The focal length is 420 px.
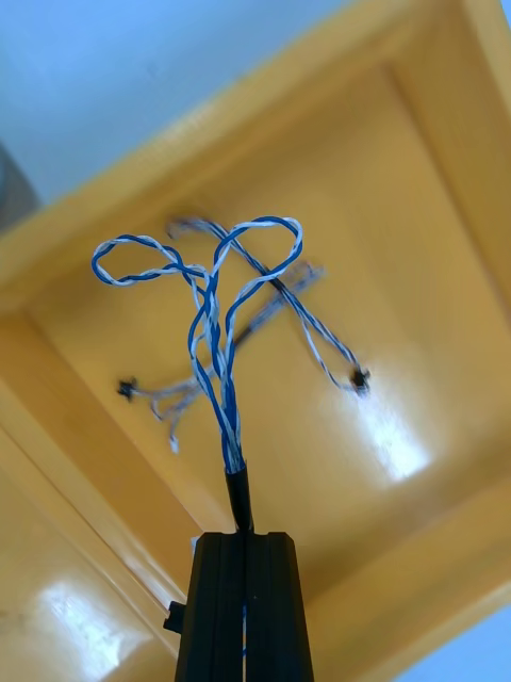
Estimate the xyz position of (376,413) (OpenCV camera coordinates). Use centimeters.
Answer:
(9.3, 5.2, 29.9)

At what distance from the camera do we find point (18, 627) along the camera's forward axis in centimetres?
29.8

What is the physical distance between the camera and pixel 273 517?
1.005 feet

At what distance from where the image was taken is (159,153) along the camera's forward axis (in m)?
0.190

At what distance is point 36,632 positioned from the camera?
0.301m

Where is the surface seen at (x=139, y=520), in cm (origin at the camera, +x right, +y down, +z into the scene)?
(-6.1, 10.4, 24.1)

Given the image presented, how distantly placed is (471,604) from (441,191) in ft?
0.894

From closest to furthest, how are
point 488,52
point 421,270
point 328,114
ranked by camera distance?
point 488,52, point 328,114, point 421,270

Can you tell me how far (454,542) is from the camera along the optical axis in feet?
1.012

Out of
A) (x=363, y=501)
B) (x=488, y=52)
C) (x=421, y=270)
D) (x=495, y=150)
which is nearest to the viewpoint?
(x=488, y=52)

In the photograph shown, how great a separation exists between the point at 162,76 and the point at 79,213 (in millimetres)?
111

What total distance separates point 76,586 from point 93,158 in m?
0.290

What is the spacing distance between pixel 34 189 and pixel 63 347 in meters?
0.096

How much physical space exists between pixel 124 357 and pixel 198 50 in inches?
7.42

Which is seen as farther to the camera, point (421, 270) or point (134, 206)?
point (421, 270)

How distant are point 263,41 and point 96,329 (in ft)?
0.657

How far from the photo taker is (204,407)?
283mm

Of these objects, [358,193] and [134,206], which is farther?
[358,193]

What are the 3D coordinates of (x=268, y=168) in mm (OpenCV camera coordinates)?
(14, -105, 257)

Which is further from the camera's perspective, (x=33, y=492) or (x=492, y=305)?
(x=492, y=305)

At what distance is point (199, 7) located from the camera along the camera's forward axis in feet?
0.779

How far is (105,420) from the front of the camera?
269 mm

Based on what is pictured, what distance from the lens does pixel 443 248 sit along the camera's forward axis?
0.281m
